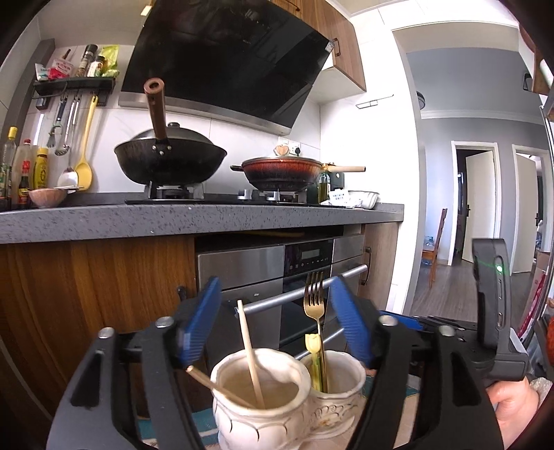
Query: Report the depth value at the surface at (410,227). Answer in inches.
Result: 37.6 in.
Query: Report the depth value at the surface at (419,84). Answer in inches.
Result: 79.3 in.
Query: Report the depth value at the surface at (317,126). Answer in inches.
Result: 53.3 in.
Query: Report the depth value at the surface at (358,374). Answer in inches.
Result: 7.3 in.
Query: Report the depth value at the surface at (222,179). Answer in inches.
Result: 38.0 in.
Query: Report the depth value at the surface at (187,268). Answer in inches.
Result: 13.2 in.
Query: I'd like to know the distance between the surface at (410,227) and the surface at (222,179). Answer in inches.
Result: 38.5 in.
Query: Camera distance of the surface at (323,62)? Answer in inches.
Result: 34.4 in.
